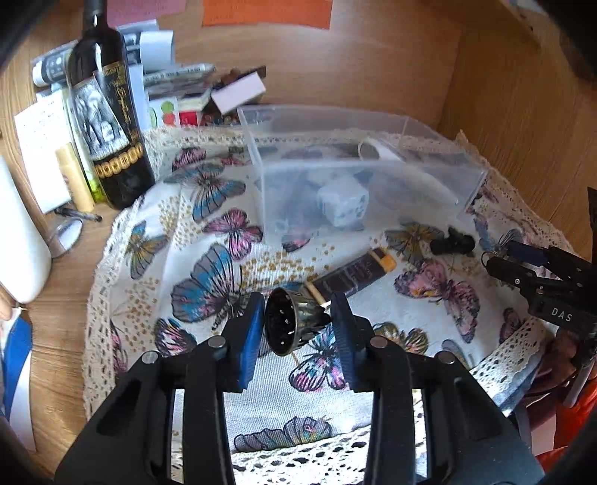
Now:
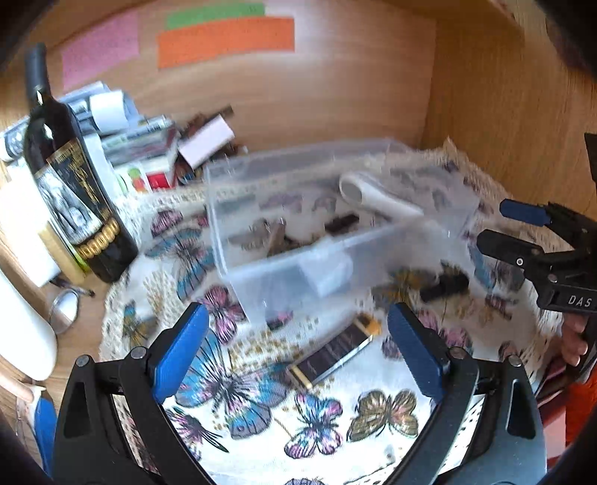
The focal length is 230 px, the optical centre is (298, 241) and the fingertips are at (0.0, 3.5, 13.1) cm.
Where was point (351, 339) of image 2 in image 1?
[367, 266]
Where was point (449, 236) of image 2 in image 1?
[457, 207]
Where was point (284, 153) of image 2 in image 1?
[311, 109]
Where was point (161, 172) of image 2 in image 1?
[193, 111]
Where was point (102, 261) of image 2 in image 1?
[119, 185]
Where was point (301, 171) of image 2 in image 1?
[323, 132]
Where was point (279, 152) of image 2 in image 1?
[306, 107]
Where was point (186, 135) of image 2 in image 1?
[218, 87]
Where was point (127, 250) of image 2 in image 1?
[146, 179]
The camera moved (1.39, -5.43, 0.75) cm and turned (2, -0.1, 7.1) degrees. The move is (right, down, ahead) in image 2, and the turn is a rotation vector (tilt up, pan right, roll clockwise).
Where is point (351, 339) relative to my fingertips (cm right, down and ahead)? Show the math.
Match in image 1: (367, 266)
Lens distortion: too large to triangulate
Depth by eye ≈ 15.5 cm
Right of the camera ≈ 3.9 cm
Down from the camera ≈ 7.2 cm
From the fingertips = (right, down, depth) − fingertips = (3.9, 7.2, 15.5) − (0.0, 3.5, 13.1) = (3.9, 3.7, 2.4) cm
If I closed now, would that point be between the fingertips? no
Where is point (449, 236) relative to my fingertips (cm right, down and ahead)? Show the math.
Match in image 1: (457, 207)
Lens distortion: too large to triangulate
Depth by eye ≈ 24.0 cm
Right of the camera ≈ 18.7 cm
Down from the camera ≈ -0.6 cm
From the fingertips = (right, down, depth) − fingertips = (18.7, -0.6, 24.0) − (0.0, 3.5, 13.1) = (18.7, -4.1, 10.9) cm
If I closed now, would that point be between the fingertips? no
